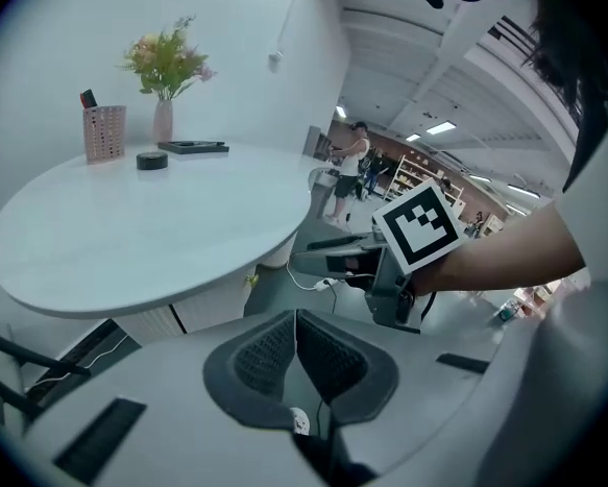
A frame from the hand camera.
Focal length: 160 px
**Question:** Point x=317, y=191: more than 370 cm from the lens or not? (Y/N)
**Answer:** N.

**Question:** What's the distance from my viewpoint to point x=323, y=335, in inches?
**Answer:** 3.2 in.

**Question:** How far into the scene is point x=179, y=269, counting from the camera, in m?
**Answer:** 0.072 m.

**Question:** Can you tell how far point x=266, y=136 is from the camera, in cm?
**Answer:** 97.5 cm.

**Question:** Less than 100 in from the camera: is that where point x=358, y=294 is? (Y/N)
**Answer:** Y.

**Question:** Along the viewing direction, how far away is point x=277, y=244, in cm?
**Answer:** 11.7 cm.

